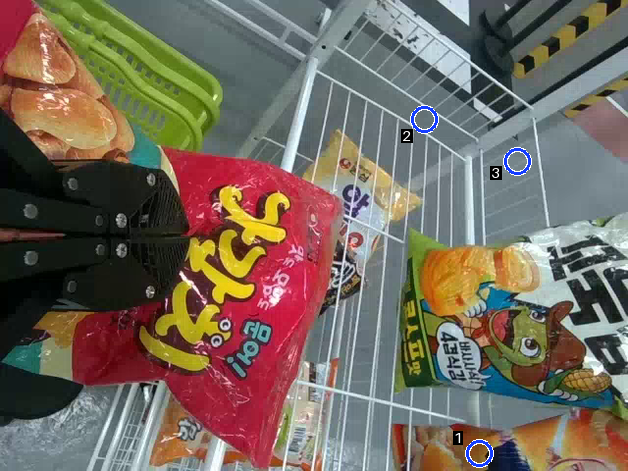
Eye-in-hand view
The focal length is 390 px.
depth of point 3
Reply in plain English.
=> Measured from the camera, point 3 is 2.422 m away.
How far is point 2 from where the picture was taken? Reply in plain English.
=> The estimated depth of point 2 from the camera is 2.126 m.
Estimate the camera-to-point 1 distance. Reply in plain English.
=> Seen from the camera, point 1 lies at a depth of 0.288 m.
